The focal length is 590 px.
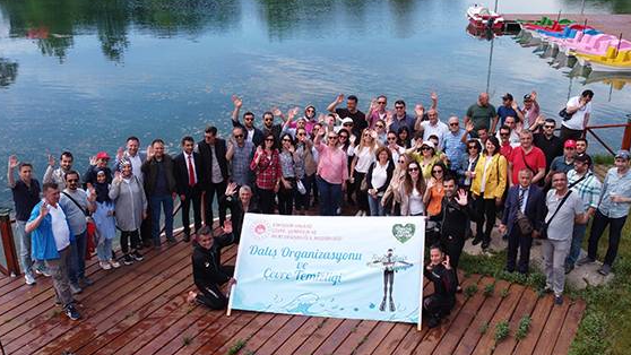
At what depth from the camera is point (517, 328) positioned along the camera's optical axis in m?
7.67

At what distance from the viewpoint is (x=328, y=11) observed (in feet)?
155

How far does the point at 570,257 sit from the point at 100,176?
7.12 m

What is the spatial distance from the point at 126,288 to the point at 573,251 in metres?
6.73

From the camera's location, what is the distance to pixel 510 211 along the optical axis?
8.77 m

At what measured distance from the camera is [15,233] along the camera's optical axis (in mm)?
13257

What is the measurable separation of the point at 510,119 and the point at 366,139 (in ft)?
8.17

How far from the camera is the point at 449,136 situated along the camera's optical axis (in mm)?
10532

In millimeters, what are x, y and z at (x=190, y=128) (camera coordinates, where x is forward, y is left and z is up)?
(20330, 4296, 1689)

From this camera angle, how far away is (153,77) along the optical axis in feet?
89.6

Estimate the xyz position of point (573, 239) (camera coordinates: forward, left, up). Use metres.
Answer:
(8.79, -3.89, -0.93)

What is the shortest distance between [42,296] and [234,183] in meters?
3.27

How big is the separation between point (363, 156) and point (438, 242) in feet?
7.19

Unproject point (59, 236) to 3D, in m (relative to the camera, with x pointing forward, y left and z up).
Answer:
(7.60, 3.29, -0.77)

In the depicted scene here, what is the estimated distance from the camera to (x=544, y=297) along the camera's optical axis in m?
8.30

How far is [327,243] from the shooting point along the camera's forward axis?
8.52 meters

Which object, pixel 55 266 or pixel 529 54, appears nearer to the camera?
pixel 55 266

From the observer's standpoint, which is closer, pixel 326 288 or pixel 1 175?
pixel 326 288

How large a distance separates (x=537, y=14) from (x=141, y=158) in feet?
145

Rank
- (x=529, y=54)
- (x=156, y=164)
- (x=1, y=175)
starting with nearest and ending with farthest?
(x=156, y=164) < (x=1, y=175) < (x=529, y=54)

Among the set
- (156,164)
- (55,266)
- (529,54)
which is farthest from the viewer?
(529,54)

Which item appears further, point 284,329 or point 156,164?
point 156,164

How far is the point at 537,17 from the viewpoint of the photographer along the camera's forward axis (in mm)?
42906
